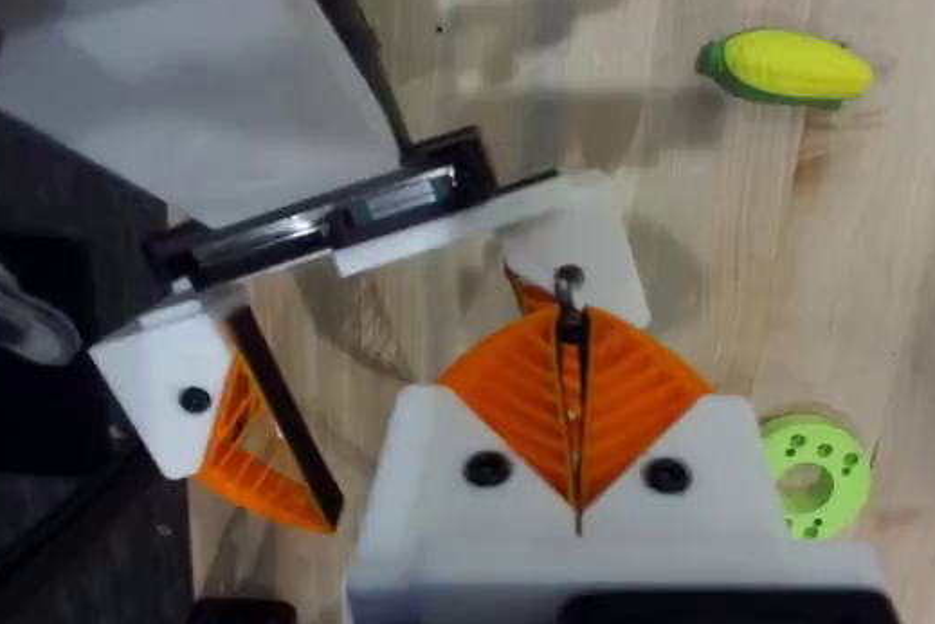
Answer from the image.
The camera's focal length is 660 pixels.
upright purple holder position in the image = no upright purple holder in view
